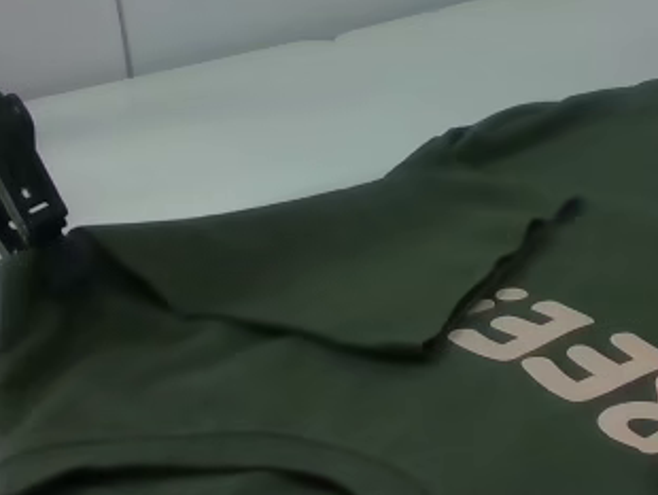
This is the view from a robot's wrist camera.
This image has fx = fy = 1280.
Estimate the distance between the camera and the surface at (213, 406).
The depth is 47.6 cm.
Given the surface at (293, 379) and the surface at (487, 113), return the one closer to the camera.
Should be the surface at (293, 379).
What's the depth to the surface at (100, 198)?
Close to 73.2 cm.
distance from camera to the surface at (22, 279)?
About 55.7 cm.
